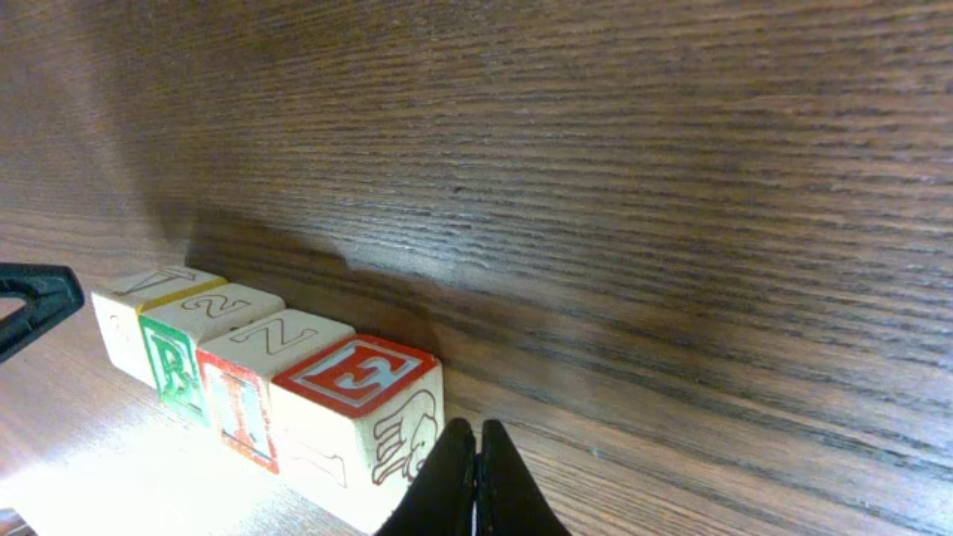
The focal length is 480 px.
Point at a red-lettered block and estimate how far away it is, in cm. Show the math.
Location: (359, 396)
Edges: (304, 494), (395, 342)
Size in the image = sqrt((395 - 304)^2 + (494 - 342)^2) = 177 px
Actual size: about 4.2 cm
Depth = focal length * actual size / size in the image = 480 * 4.2 / 177 = 11.4 cm
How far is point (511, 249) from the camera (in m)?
0.101
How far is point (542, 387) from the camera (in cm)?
10.7
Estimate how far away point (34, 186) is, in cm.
24.4
